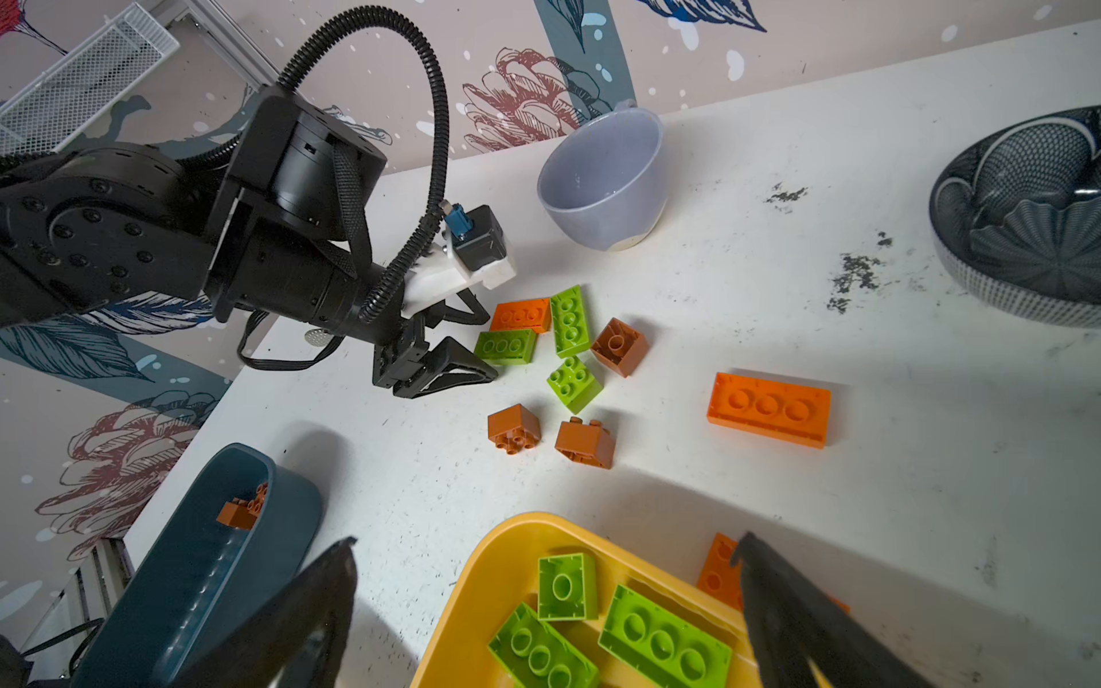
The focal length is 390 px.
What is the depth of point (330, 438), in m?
0.453
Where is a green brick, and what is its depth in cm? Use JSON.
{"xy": [648, 636], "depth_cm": 21.3}
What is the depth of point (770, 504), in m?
0.225
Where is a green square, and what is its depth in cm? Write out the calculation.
Location: (567, 571)
Endpoints: (538, 588), (595, 585)
Size in the image = √((595 - 538)² + (588 - 585)²) = 57 px
True size ≈ 3.5 cm
Distance from the camera = focal length · true size / size in the image = 390 · 3.5 / 57 = 23.9 cm
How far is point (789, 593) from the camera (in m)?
0.074
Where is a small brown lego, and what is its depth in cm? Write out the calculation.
Location: (586, 442)
Endpoints: (557, 435), (614, 447)
Size in the image = √((614 - 557)² + (447 - 435)²) = 58 px
True size ≈ 4.1 cm
Distance from the camera = focal length · true size / size in the image = 390 · 4.1 / 58 = 27.6 cm
